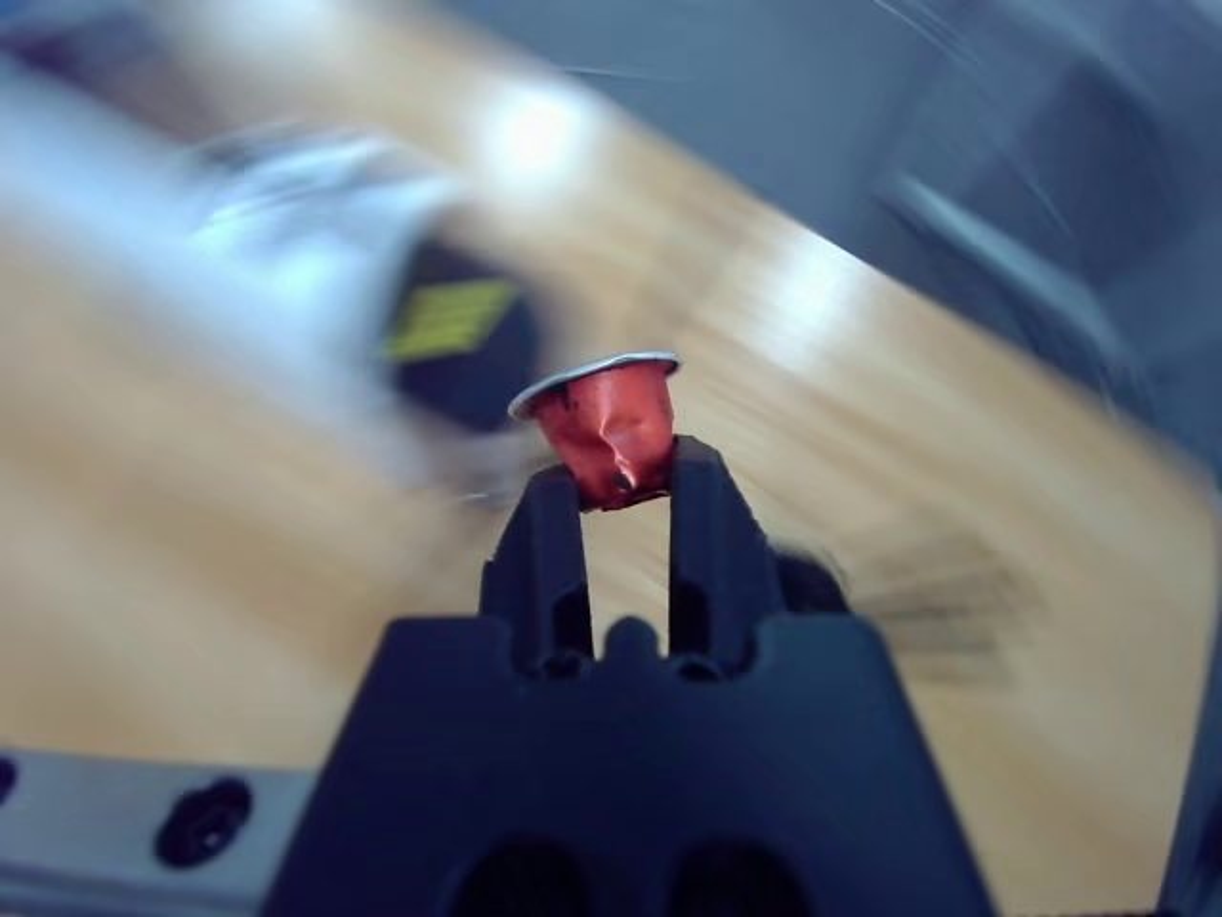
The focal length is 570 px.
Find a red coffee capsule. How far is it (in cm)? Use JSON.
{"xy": [604, 415], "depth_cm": 11.6}
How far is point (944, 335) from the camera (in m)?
0.548
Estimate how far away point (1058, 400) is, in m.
0.554
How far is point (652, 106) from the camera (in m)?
1.531
